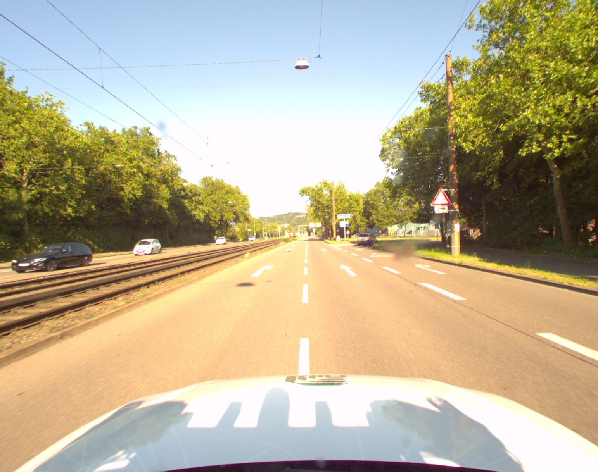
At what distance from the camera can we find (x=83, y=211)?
39.6 m

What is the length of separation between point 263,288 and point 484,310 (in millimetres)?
5816

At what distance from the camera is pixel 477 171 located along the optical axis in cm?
2481

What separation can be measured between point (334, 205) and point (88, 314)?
2607 inches

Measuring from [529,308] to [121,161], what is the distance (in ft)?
154

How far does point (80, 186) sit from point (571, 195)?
4111cm

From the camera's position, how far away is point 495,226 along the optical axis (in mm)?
26982

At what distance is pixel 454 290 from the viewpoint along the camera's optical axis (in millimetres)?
9882

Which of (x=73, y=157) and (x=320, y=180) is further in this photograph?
(x=320, y=180)

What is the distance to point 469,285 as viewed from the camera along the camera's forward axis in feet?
34.6

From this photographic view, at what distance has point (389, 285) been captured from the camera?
10.9 metres

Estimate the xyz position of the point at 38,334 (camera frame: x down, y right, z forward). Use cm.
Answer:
(145, -386, 575)

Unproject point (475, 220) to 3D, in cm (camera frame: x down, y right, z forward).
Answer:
(-138, 1604, 3354)

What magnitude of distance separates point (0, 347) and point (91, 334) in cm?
123

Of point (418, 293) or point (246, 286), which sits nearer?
point (418, 293)

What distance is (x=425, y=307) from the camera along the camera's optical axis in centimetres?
775

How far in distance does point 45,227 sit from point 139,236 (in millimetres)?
19964

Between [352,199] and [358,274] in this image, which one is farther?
[352,199]

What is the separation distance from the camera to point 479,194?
28.0 metres

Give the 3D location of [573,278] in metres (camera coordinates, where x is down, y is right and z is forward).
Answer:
(1.20, 7.91, 10.53)

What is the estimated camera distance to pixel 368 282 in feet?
38.5

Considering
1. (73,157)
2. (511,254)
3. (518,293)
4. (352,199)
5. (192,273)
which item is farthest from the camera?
(352,199)

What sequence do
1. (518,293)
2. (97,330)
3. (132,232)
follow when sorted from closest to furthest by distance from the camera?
1. (97,330)
2. (518,293)
3. (132,232)
